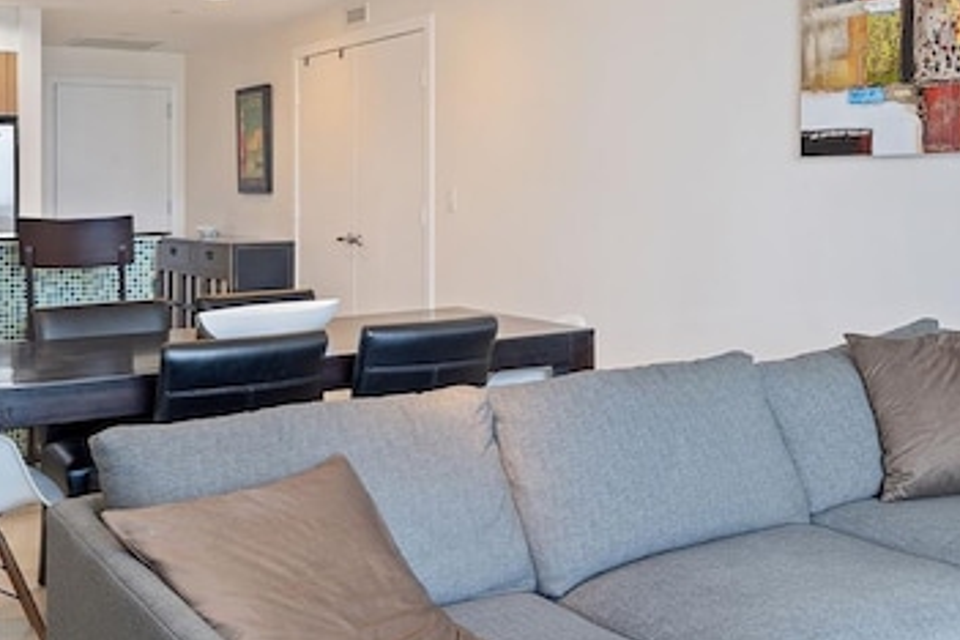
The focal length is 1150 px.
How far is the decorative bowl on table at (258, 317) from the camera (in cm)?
316.2
